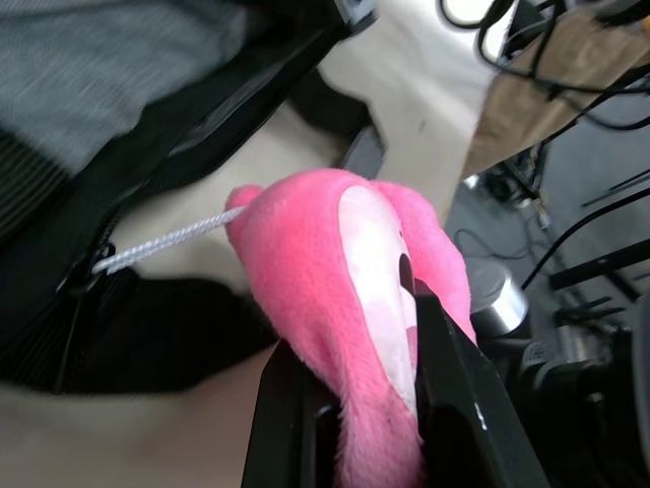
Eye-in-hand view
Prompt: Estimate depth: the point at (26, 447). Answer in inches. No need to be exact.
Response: 3

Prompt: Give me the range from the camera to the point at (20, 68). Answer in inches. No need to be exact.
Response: 4

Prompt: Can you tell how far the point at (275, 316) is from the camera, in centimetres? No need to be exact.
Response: 6

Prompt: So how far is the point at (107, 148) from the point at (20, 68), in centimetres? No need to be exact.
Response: 3

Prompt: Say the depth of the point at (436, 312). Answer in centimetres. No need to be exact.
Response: 7

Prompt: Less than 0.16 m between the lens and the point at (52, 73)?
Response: yes

